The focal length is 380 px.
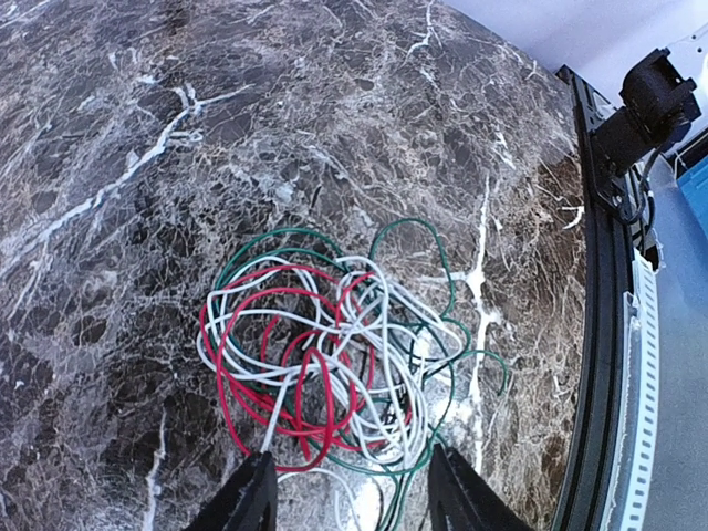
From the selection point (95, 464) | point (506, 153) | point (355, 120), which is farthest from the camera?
point (506, 153)

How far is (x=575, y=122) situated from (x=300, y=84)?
361 mm

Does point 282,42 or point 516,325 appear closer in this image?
point 516,325

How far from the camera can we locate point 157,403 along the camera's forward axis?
152 mm

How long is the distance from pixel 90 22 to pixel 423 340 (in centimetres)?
36.5

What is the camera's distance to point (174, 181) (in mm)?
198

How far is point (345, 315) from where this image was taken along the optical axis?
7.29 inches

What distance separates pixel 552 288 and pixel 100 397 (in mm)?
299

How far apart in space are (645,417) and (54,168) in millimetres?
481

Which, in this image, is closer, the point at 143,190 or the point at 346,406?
the point at 346,406

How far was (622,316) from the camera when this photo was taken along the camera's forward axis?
0.277 metres

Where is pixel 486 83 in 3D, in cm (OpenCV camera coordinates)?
(15.0, -19.5, 35.3)

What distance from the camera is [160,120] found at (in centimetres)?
21.2

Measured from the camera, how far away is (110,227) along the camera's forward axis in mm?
176

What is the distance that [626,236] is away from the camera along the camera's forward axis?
334mm

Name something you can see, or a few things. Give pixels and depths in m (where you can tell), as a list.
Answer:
- cables (332, 354)
- black rail (602, 332): 0.261 m

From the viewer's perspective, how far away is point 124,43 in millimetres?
229

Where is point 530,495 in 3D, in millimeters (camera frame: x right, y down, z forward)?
(115, 142, 187)
